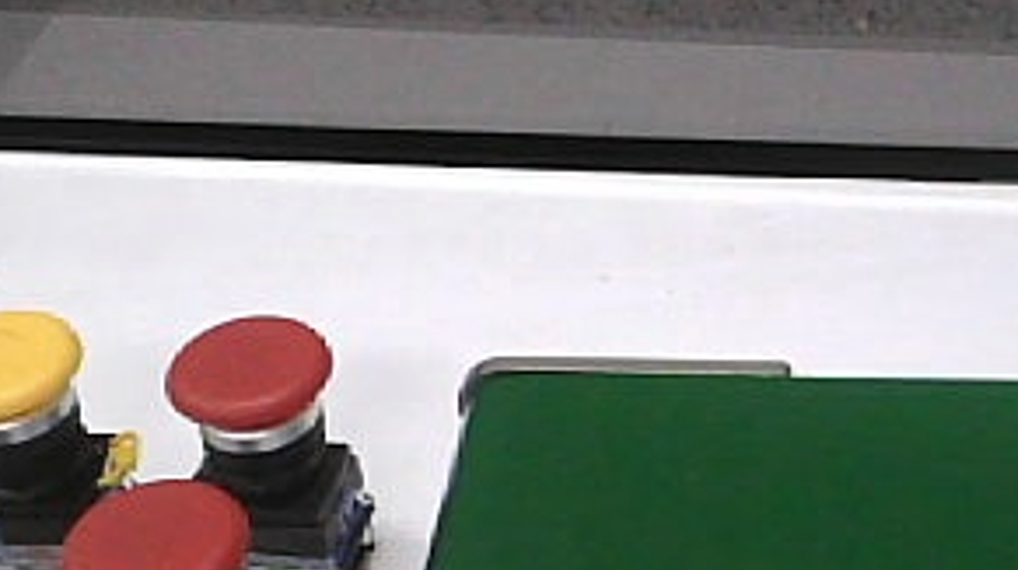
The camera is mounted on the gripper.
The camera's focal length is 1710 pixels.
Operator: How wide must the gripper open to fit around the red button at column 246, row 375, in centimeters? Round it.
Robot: 4 centimeters.
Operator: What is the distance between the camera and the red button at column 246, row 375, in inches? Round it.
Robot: 16 inches.
